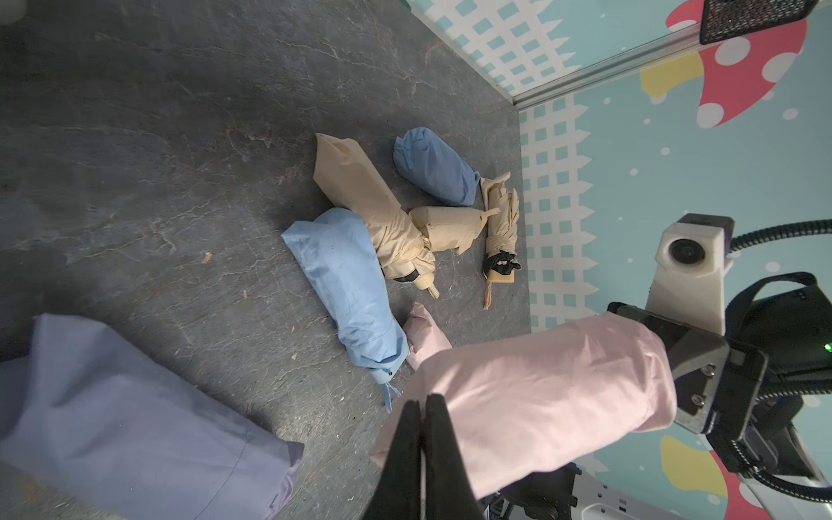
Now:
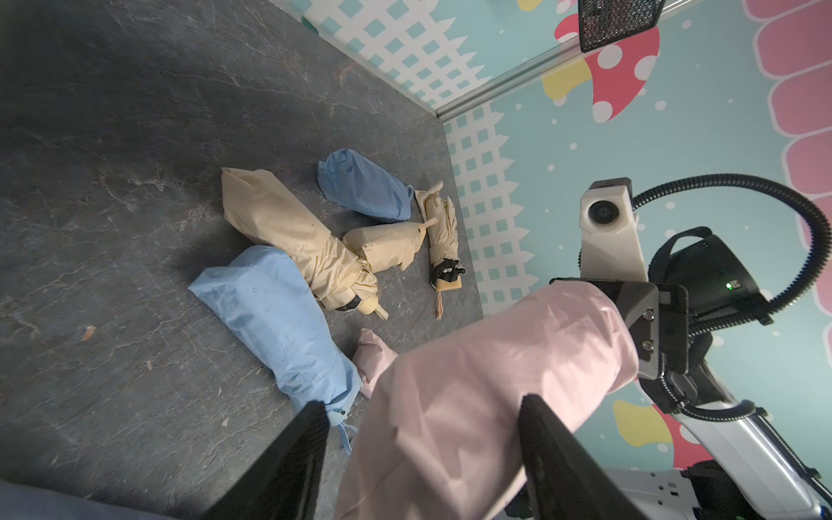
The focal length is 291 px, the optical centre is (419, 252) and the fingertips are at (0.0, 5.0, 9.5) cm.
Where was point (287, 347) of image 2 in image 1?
[352, 303]
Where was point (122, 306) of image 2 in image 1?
[231, 241]
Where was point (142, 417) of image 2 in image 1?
[236, 335]
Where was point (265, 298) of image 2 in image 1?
[340, 256]
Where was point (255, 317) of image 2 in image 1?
[330, 271]
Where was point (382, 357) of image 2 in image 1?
[430, 333]
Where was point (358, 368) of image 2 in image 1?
[407, 337]
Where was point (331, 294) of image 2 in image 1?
[393, 263]
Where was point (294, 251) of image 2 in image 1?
[367, 218]
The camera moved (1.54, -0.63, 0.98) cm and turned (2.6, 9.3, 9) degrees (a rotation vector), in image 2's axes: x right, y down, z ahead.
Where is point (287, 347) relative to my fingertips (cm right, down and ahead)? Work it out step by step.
Match in image 1: (352, 303)
Lens distortion: small
With the camera's turn undone = (352, 303) rotated by (-2.6, -9.3, -9) degrees = (310, 334)
Shift in x = 310 − 287 = 23 px
Pixels from centre = 310 − 419 = -109 px
Depth = (focal length × move right − pixels from centre × move ahead) ÷ shift = (291 × 1.54 − (-109) × 0.98) ÷ 23 = (448.14 − (-106.82)) ÷ 23 = 554.96 ÷ 23 = 24.1 cm
Right of the camera ≈ -11.0 cm
Down from the camera ≈ 7.3 cm
From the fingertips = (right, down, depth) − fingertips = (-11.0, 7.3, 24.1) − (0.0, 5.0, 9.5) = (-11.0, 2.3, 14.6) cm
Between the fingers? no
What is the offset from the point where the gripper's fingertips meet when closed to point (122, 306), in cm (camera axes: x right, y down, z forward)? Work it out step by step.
Match in image 1: (231, 241)
Lens distortion: small
With the camera's turn undone = (231, 241) rotated by (-2.6, -9.3, -9) degrees = (157, 291)
Shift in x = 157 − 122 = 35 px
Pixels from centre = 157 − 419 = -262 px
Depth = (focal length × move right − pixels from centre × move ahead) ÷ shift = (291 × 1.54 − (-262) × 0.98) ÷ 35 = (448.14 − (-256.76)) ÷ 35 = 704.9 ÷ 35 = 20.1 cm
Right of the camera ≈ -20.6 cm
Down from the camera ≈ 3.5 cm
From the fingertips = (right, down, depth) − fingertips = (-20.6, 3.5, 20.1) − (0.0, 5.0, 9.5) = (-20.6, -1.5, 10.6) cm
Between the fingers? no
